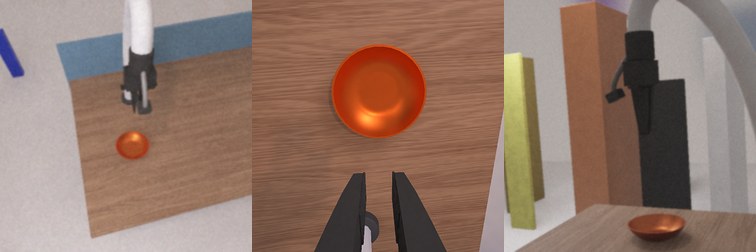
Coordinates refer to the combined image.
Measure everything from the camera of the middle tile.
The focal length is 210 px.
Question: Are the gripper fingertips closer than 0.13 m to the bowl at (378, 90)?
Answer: no

